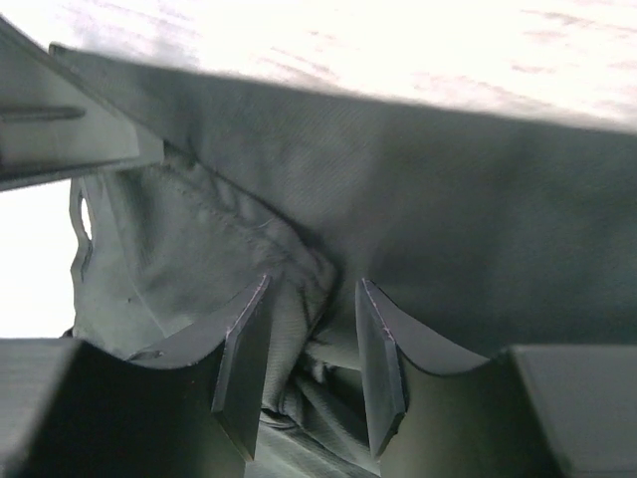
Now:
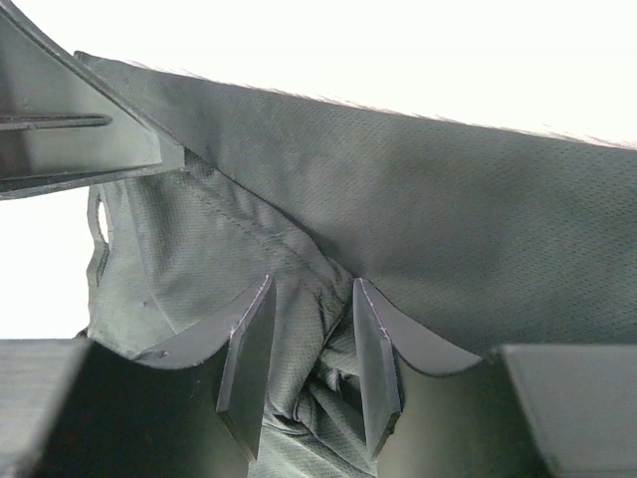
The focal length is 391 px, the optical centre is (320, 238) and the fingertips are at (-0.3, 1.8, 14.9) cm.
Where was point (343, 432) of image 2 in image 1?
[330, 424]
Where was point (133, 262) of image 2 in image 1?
[117, 258]
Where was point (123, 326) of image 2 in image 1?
[109, 323]
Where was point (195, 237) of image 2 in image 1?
[177, 231]
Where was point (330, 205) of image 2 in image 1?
[313, 195]
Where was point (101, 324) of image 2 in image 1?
[86, 322]
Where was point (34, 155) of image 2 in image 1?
[4, 149]
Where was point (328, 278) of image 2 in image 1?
[310, 269]
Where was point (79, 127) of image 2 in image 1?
[51, 121]
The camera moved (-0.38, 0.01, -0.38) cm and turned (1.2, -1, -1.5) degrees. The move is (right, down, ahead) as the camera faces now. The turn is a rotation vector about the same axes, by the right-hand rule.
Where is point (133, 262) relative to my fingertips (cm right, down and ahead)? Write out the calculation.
Match in image 1: (117, 258)
Lens distortion: small
With the camera's turn undone = (117, 258) rotated by (-1.2, 1, 1.5) degrees = (125, 261)
Disparity in x = 125 − 133 = -8 px, too small to triangulate
Depth ≈ 22.7 cm
Right of the camera = (x − centre x) × depth / focal length = (133 − 320) × 22.7 / 391 = -10.9 cm
Down from the camera = (y − centre y) × depth / focal length = (262 − 238) × 22.7 / 391 = 1.4 cm
Offset = (right, down, depth) − fingertips = (-10.9, 1.4, 22.7) − (-0.3, 1.8, 14.9) = (-10.6, -0.4, 7.8) cm
Between the fingers? no
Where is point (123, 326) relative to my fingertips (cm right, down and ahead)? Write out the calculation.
Match in image 1: (109, 323)
Lens distortion: small
With the camera's turn undone = (109, 323) rotated by (-1.2, 1, 1.5) degrees = (115, 325)
Disparity in x = 115 − 123 = -8 px, too small to triangulate
Depth ≈ 23.7 cm
Right of the camera = (x − centre x) × depth / focal length = (123 − 320) × 23.7 / 391 = -11.9 cm
Down from the camera = (y − centre y) × depth / focal length = (326 − 238) × 23.7 / 391 = 5.3 cm
Offset = (right, down, depth) − fingertips = (-11.9, 5.3, 23.7) − (-0.3, 1.8, 14.9) = (-11.6, 3.5, 8.8) cm
Between the fingers? no
